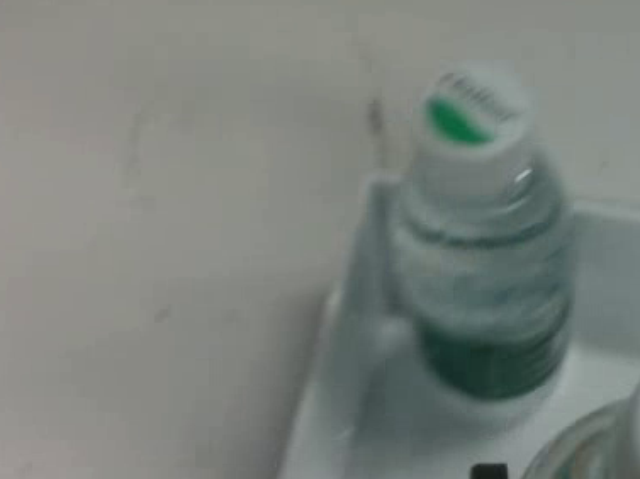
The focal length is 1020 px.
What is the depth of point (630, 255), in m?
0.40
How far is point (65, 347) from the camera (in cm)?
45.3
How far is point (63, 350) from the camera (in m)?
0.45
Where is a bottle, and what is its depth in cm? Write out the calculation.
Location: (479, 211)
Edge pixels: (390, 238), (572, 225)
Apparent span = √((572 - 390)² + (238 - 225)²) = 182 px
Actual span ≈ 5.5 cm
Depth = focal length · actual span / apparent span = 1020 · 5.5 / 182 = 30.8 cm
